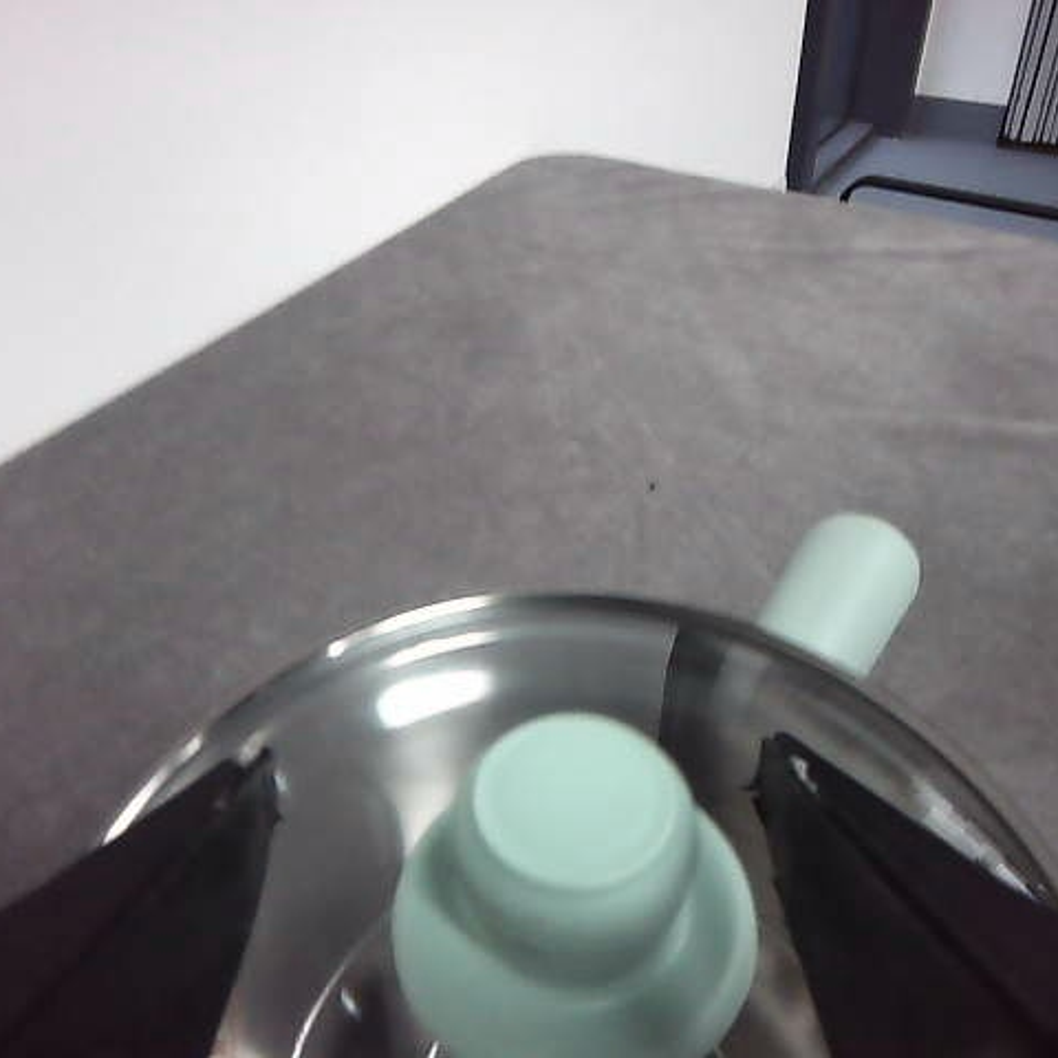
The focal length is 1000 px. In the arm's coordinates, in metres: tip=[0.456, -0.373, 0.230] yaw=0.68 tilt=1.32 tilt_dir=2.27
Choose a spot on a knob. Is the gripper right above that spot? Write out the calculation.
Knob: pixel (574, 871)
Going straight down, the gripper lands at: (530, 791)
Error right in the image ≈ 0.005 m
Error up in the image ≈ -0.009 m
Image right, in the arm's axes = (cos(yaw), sin(yaw)) = (cos(0.68), sin(0.68)) = (0.778, 0.629)
Image up, in the arm's axes = (-sin(yaw), cos(yaw)) = (-0.629, 0.778)
Move = error right * image right + error up * image up = 0.005 * (0.778, 0.629) + (-0.009) * (-0.629, 0.778) = (0.010, -0.004) m
Target = tip + move = (0.456, -0.373) + (0.010, -0.004) = (0.466, -0.377) m
Distance to move = sqrt(0.010^2 + (-0.004)^2) = 0.011 m
Lined up (within 0.02 m)? 0.011 < 0.02, so yes
